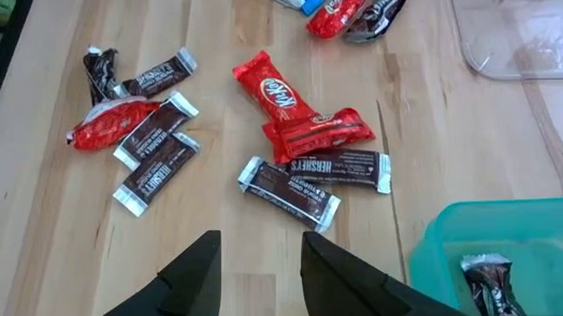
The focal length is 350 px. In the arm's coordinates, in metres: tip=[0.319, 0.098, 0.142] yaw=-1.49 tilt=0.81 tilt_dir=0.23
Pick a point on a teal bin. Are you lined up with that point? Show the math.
Teal bin: pixel (528, 230)
Where the gripper would land if lowered straight down: (283, 308)
Error right in the image: about 0.162 m
Error up in the image: about 0.044 m
Image right, in the arm's axes = (cos(yaw), sin(yaw)) = (cos(-1.49), sin(-1.49)) = (0.081, -0.997)
Image up, in the arm's axes = (-sin(yaw), cos(yaw)) = (0.997, 0.081)
Move = error right * image right + error up * image up = 0.162 * (0.081, -0.997) + 0.044 * (0.997, 0.081) = (0.057, -0.158) m
Goal = tip + move = (0.319, 0.098) + (0.057, -0.158) = (0.376, -0.060) m
Length of the move = sqrt(0.057^2 + (-0.158)^2) = 0.168 m
Lined up (within 0.02 m)? 0.168 >= 0.02, so no
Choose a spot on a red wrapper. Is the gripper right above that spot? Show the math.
Red wrapper: pixel (284, 105)
Where the gripper would land if lowered straight down: (283, 308)
Error right in the image: about 0.010 m
Error up in the image: about 0.156 m
Image right, in the arm's axes = (cos(yaw), sin(yaw)) = (cos(-1.49), sin(-1.49)) = (0.081, -0.997)
Image up, in the arm's axes = (-sin(yaw), cos(yaw)) = (0.997, 0.081)
Move = error right * image right + error up * image up = 0.010 * (0.081, -0.997) + 0.156 * (0.997, 0.081) = (0.156, 0.003) m
Goal = tip + move = (0.319, 0.098) + (0.156, 0.003) = (0.475, 0.101) m
Length of the move = sqrt(0.156^2 + 0.003^2) = 0.156 m
Lined up (within 0.02 m)? 0.156 >= 0.02, so no
